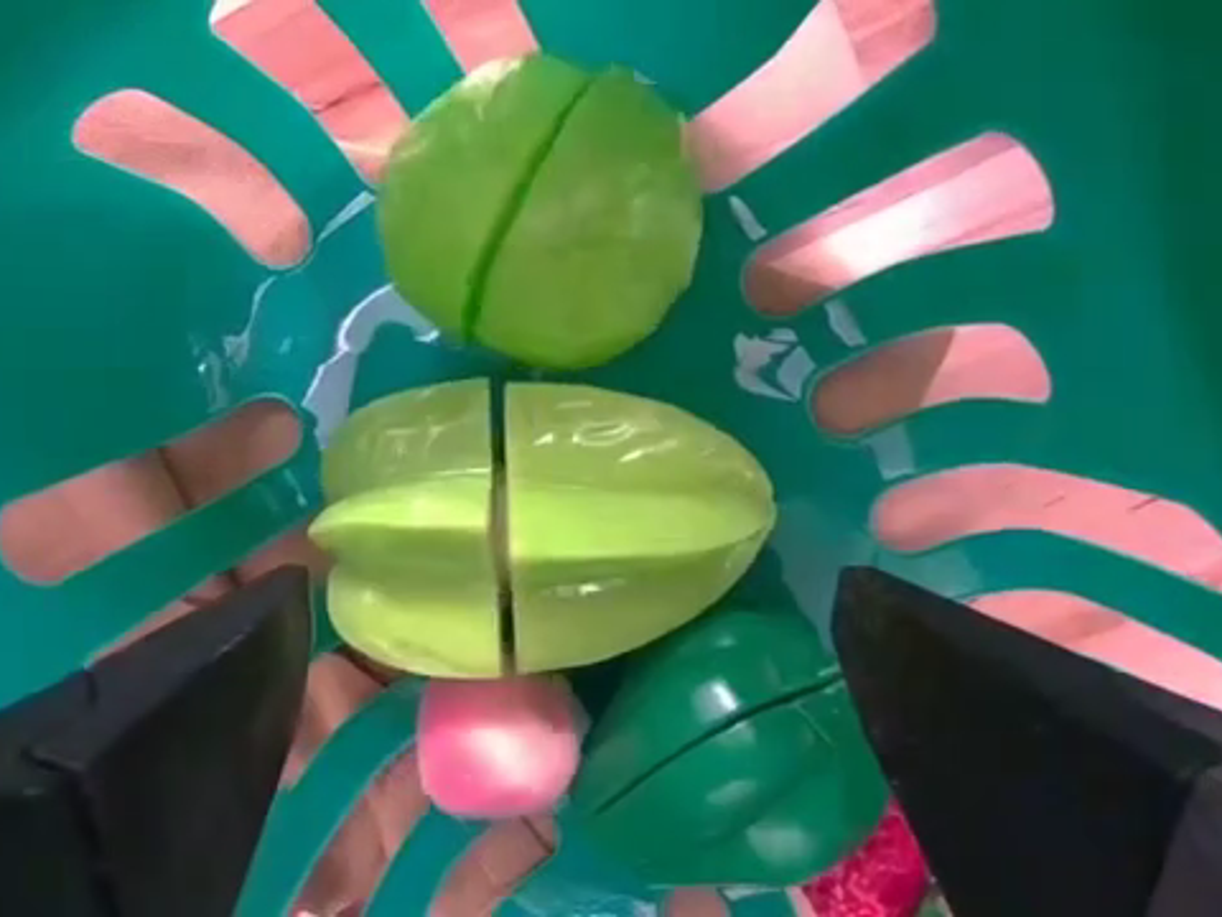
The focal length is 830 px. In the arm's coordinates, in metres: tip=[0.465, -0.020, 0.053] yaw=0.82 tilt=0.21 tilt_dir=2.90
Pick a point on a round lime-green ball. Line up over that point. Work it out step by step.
Round lime-green ball: at (538, 177)
Spot straight below the gripper: (594, 589)
Gap right in the image ~ -0.009 m
Gap up in the image ~ 0.058 m
Image right, in the arm's axes = (cos(yaw), sin(yaw)) = (cos(0.82), sin(0.82)) = (0.682, 0.731)
Image up, in the arm's axes = (-sin(yaw), cos(yaw)) = (-0.731, 0.682)
Move = gap right * image right + gap up * image up = -0.009 * (0.682, 0.731) + 0.058 * (-0.731, 0.682) = (-0.049, 0.033) m
Target = tip + move = (0.465, -0.020) + (-0.049, 0.033) = (0.416, 0.013) m
Distance to move = sqrt((-0.049)**2 + 0.033**2) = 0.059 m
Lined up already (within 0.02 m)? 0.059 >= 0.02, so no
